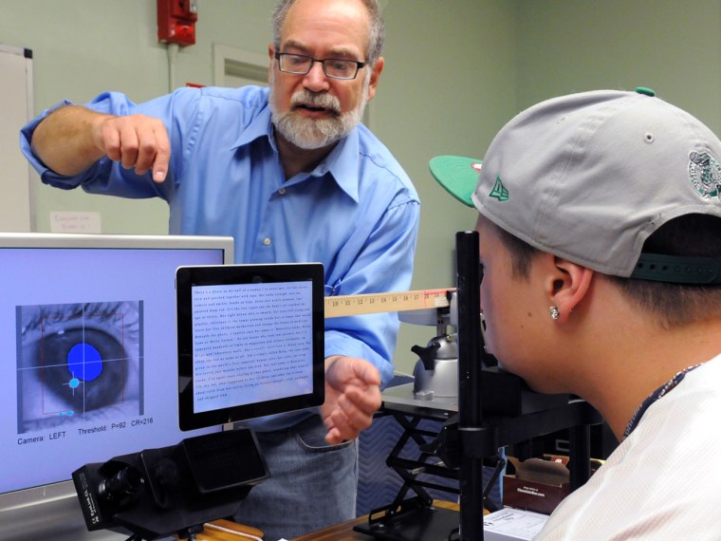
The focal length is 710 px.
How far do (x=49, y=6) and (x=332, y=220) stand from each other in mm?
1713

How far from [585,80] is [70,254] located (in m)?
3.91

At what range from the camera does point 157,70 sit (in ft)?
9.43

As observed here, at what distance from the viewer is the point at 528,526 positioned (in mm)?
1087

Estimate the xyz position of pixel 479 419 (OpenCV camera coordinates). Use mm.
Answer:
(134, 167, 796)

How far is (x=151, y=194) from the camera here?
5.40 feet

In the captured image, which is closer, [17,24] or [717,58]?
[17,24]

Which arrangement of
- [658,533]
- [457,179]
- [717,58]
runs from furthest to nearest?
[717,58]
[457,179]
[658,533]

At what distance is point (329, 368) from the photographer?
114 centimetres

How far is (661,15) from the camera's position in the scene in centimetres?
395

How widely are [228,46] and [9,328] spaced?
2.38m

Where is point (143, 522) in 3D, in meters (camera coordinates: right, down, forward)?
(-0.27, 0.31, 0.88)

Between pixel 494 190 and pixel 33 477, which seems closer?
pixel 494 190

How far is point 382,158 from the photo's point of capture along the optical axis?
1.71 m

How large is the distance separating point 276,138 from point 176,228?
31 centimetres

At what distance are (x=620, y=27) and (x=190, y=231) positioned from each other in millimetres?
3453

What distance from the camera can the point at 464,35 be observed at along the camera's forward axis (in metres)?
4.27

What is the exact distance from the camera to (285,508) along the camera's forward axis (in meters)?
1.33

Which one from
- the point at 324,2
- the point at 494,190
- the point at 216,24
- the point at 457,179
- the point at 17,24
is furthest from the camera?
the point at 216,24

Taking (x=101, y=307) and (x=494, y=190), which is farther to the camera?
(x=101, y=307)

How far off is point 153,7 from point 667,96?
276 centimetres

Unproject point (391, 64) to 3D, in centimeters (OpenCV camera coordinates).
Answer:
(17, -110, 379)

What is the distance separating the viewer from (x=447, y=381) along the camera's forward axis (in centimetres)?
119
